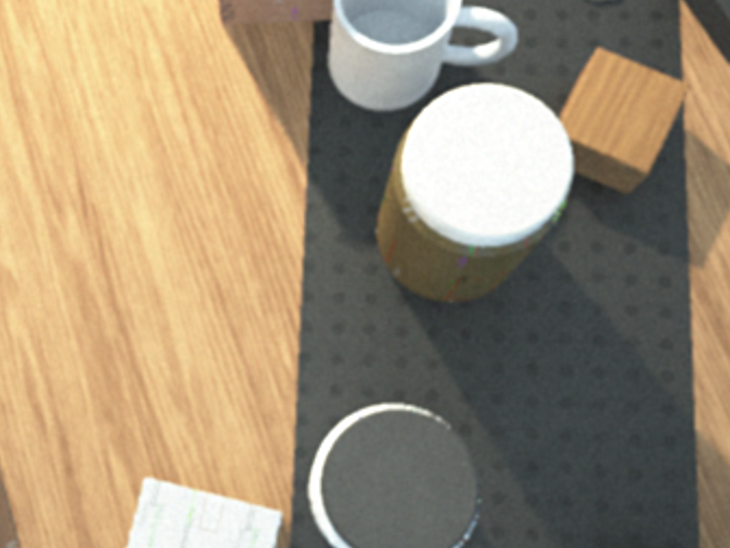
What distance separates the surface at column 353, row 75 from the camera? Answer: 59.8 cm
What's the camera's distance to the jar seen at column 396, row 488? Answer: 47.8 cm
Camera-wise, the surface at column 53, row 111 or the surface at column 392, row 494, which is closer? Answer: The surface at column 392, row 494
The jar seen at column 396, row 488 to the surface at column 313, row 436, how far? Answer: 11.3 cm
